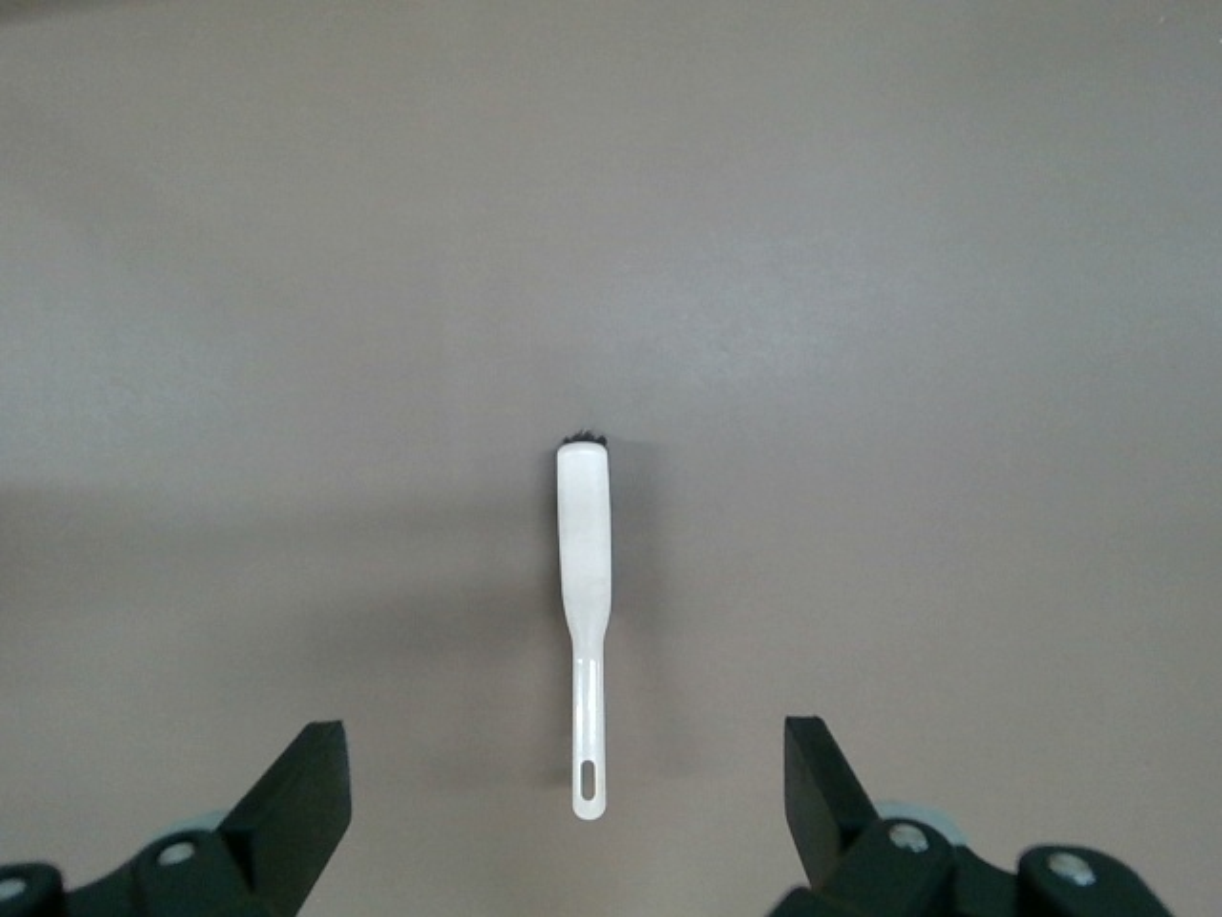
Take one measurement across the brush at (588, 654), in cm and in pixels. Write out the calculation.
Physical size ≈ 28.4 cm
Opposite edges: (581, 438), (595, 818)
Size in the image = √((595 - 581)² + (818 - 438)²) = 380 px
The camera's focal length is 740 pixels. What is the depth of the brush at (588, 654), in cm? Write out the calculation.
Distance from the camera = focal length × physical size / size in the image = 740 × 28.4 / 380 = 55.3 cm
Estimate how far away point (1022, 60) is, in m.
0.56
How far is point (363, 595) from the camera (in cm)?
61.3
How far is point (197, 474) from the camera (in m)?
0.61
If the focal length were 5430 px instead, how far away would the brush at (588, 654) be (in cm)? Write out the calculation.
Distance from the camera = focal length × physical size / size in the image = 5430 × 28.4 / 380 = 405.8 cm
